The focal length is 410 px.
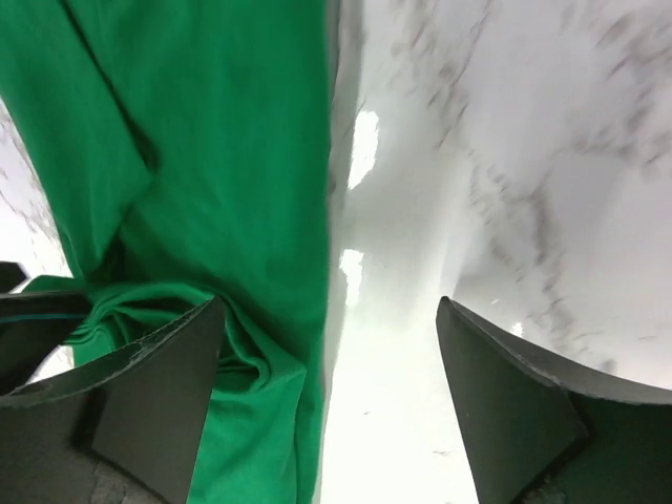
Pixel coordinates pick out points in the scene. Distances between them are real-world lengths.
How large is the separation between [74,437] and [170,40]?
0.476 feet

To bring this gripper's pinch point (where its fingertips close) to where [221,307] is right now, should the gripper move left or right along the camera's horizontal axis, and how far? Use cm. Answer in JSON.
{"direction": "left", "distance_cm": 3.9}

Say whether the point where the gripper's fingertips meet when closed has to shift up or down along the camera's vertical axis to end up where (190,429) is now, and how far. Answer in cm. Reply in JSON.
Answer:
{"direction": "down", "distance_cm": 2.9}

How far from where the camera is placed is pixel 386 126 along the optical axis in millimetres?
146

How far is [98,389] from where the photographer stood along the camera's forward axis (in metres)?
0.07

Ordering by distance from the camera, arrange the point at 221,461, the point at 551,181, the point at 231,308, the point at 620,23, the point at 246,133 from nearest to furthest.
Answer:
1. the point at 620,23
2. the point at 551,181
3. the point at 246,133
4. the point at 231,308
5. the point at 221,461

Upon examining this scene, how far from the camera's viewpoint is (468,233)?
149 mm

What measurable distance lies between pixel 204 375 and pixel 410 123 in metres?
0.11

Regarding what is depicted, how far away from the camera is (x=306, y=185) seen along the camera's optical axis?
16.0cm

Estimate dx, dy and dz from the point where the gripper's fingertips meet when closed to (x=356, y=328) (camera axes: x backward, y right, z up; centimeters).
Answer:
(-3.5, 1.2, -1.3)

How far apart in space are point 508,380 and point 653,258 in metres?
0.08

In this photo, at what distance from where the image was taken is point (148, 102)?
168 millimetres

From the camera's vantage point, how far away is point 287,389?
19.3cm

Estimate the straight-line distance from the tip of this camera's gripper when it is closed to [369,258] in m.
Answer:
0.03

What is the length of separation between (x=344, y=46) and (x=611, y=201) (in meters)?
0.10

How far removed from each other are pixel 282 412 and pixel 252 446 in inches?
1.09

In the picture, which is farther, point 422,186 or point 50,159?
point 50,159

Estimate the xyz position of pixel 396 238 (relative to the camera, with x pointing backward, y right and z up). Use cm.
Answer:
(-16.1, 2.4, 0.6)

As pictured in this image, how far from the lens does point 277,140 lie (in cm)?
15.6

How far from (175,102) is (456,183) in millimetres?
115

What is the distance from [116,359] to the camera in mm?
92

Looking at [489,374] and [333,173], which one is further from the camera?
[333,173]

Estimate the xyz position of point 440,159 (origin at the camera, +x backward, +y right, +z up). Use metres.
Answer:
(-0.143, 0.037, 0.033)

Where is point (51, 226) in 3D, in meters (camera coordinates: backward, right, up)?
(-0.242, -0.168, 0.016)

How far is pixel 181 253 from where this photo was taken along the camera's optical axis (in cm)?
18.7

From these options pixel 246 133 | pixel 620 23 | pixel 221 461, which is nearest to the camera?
pixel 620 23

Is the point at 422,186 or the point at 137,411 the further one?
the point at 422,186
